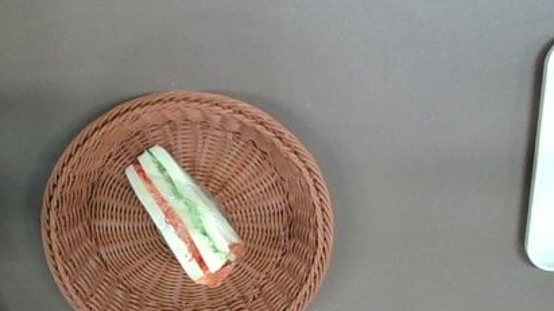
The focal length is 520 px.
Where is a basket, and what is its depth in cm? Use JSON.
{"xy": [93, 249], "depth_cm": 57.0}
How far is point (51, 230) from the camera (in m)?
0.524
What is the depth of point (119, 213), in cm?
56.2
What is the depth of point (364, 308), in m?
0.608
